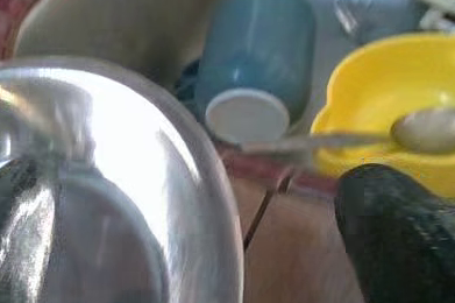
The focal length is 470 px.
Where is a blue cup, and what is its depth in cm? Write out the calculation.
Position in the image: (254, 84)
Edges: (201, 60), (311, 68)
Size in pixels = √((311 - 201)² + (68 - 60)²) = 110 px
Actual size ≈ 7.6 cm
Distance from the camera = focal length × actual size / size in pixels = 470 × 7.6 / 110 = 32.5 cm
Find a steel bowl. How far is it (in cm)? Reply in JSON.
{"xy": [148, 253], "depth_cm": 12.1}
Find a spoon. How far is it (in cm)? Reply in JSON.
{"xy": [442, 129], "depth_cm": 28.1}
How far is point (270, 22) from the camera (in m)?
0.33
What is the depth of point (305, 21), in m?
0.33
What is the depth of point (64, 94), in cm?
13.9
